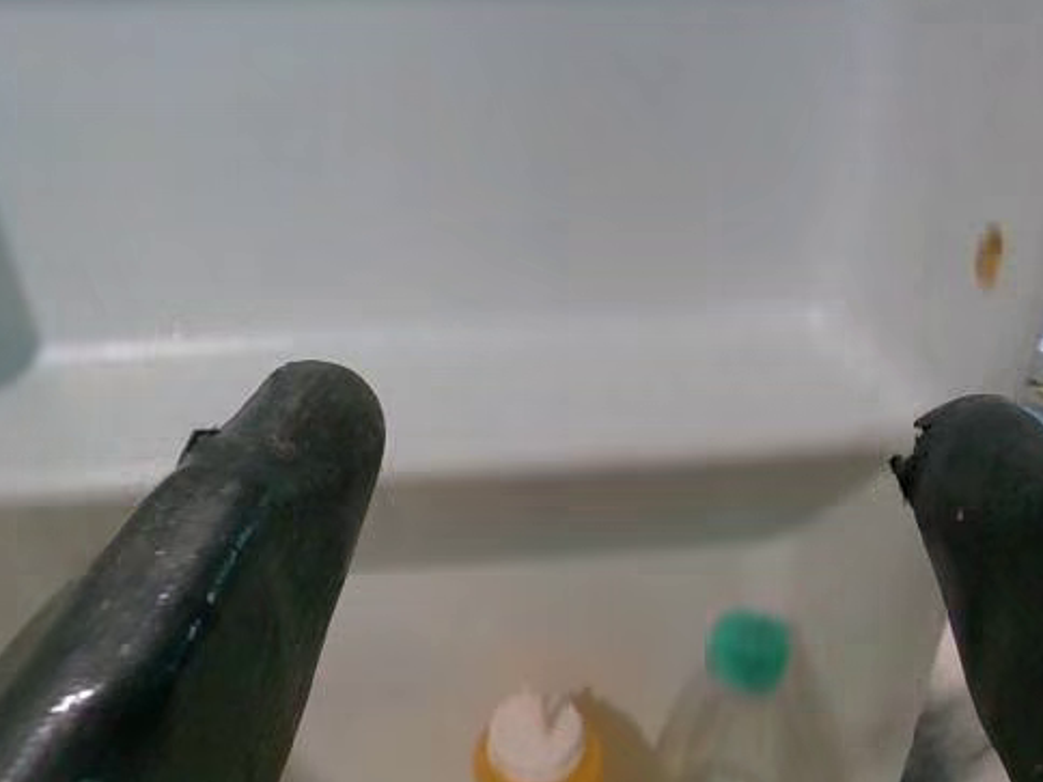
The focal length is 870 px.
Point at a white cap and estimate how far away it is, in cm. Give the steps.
Pixel: (537, 737)
Opposite edges: (490, 731), (585, 749)
Size in the image = √((585 - 490)² + (749 - 731)²) = 97 px
Actual size ≈ 3.9 cm
Distance = focal length · actual size / size in the image = 870 · 3.9 / 97 = 35.0 cm
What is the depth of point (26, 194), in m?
0.247
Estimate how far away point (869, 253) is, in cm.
26.0
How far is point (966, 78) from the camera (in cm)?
21.4
